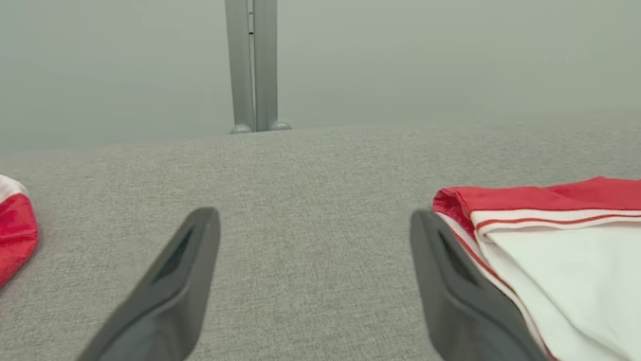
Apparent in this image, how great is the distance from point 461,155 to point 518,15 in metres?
0.53

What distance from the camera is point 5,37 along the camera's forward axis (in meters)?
0.61

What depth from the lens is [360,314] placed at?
24.2 cm

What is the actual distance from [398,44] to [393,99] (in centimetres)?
9.8

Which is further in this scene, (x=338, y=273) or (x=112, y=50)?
(x=112, y=50)

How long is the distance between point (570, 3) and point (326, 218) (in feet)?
2.49

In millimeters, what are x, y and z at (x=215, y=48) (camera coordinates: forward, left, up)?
(705, 159, 200)

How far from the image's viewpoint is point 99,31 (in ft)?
2.12

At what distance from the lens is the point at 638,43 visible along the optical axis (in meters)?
0.92

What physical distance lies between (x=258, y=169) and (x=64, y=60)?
0.45m

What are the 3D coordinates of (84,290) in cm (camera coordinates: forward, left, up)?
(24.9, 13.1, -6.1)

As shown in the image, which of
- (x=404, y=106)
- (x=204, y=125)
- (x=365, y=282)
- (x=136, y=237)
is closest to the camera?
(x=365, y=282)

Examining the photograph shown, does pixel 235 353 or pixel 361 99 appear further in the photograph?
pixel 361 99

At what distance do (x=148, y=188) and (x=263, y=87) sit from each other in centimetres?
44.5

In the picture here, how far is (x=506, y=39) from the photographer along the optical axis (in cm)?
83.9

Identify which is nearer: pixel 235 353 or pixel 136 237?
pixel 235 353

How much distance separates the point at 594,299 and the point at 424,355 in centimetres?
9.6

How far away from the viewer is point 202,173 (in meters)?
0.36

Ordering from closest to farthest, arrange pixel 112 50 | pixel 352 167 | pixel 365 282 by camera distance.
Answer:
pixel 365 282
pixel 352 167
pixel 112 50

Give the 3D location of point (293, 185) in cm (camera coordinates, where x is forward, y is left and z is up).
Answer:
(35.4, 2.1, -0.4)

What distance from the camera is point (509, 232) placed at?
0.28 metres

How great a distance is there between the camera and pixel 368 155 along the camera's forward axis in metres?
0.41

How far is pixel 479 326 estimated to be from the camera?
0.253 ft
